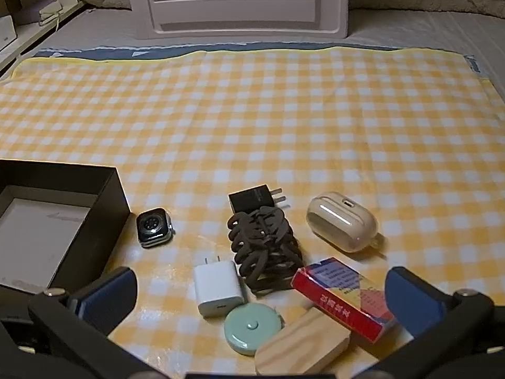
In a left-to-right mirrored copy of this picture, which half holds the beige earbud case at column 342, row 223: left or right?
Left.

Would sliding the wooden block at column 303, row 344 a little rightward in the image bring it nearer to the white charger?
No.

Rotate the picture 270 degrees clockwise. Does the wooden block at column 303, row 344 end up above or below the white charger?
Above.

